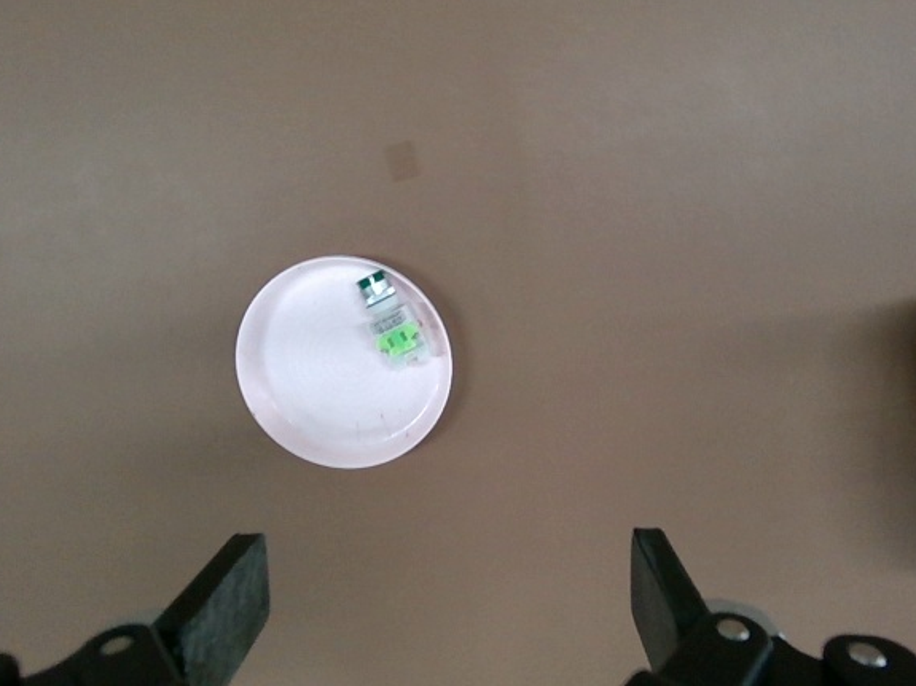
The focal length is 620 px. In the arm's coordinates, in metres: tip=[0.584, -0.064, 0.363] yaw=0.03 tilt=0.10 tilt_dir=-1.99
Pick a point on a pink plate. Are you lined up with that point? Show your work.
Pink plate: pixel (306, 400)
Where the gripper would land: (498, 308)
Error right in the image ≈ -0.171 m
Error up in the image ≈ -0.081 m
Image right, in the arm's axes = (cos(yaw), sin(yaw)) = (cos(0.03), sin(0.03)) = (1.000, 0.030)
Image up, in the arm's axes = (-sin(yaw), cos(yaw)) = (-0.030, 1.000)
Move = error right × image right + error up × image up = -0.171 × (1.000, 0.030) + (-0.081) × (-0.030, 1.000) = (-0.169, -0.086) m
Target = tip + move = (0.584, -0.064) + (-0.169, -0.086) = (0.415, -0.150) m
Length of the move = √((-0.169)² + (-0.086)²) = 0.190 m
Lined up (within 0.02 m)? 0.190 ≥ 0.02, so no
